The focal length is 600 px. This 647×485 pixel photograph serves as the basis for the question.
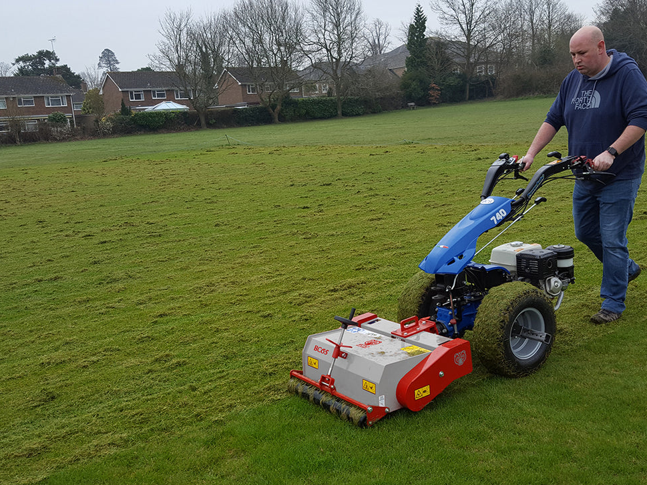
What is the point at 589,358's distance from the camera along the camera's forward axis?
4.54m

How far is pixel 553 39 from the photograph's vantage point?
68005 millimetres

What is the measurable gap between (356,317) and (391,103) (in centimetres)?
6464

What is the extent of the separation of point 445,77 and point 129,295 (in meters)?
66.1

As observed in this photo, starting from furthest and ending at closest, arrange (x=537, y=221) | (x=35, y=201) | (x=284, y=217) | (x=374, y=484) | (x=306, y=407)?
(x=35, y=201)
(x=284, y=217)
(x=537, y=221)
(x=306, y=407)
(x=374, y=484)

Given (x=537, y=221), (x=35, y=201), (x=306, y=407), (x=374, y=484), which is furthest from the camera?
(x=35, y=201)

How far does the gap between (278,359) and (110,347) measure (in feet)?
5.48

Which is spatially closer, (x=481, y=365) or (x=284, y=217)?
(x=481, y=365)

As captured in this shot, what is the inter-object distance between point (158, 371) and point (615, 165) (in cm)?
414

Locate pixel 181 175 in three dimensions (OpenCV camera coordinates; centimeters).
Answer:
(-432, -204, 1856)

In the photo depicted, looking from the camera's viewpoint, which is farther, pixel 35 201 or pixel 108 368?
pixel 35 201

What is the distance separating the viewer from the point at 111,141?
44.4 m

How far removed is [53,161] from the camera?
28.6 meters

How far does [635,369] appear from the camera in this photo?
4.29 metres

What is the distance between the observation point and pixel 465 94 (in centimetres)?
6864

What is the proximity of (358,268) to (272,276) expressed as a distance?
108 centimetres

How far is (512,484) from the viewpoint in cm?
311

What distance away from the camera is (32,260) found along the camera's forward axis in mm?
9275

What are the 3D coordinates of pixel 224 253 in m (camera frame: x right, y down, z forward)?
(-1.44, 0.17, 8.87)

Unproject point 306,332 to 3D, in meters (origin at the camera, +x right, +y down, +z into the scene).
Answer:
(-0.15, 0.83, 5.56)

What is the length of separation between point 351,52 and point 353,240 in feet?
200

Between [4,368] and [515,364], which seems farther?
[4,368]

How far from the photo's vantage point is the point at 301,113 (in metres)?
62.4
